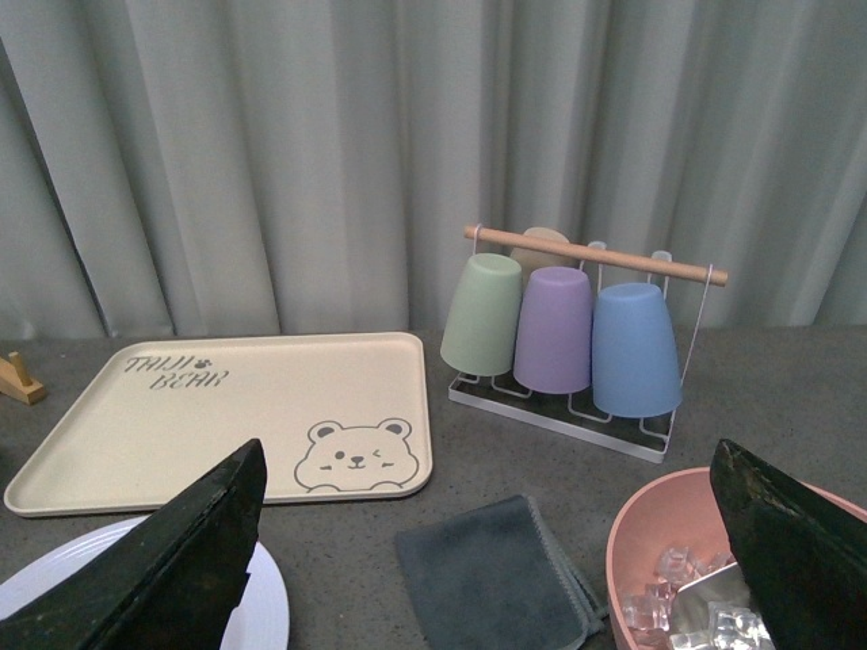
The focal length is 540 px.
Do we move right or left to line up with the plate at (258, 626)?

Left

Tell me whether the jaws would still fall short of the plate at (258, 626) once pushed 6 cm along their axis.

Yes

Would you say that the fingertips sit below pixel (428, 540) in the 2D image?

No

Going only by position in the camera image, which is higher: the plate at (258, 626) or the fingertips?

The fingertips

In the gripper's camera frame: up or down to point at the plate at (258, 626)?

Down

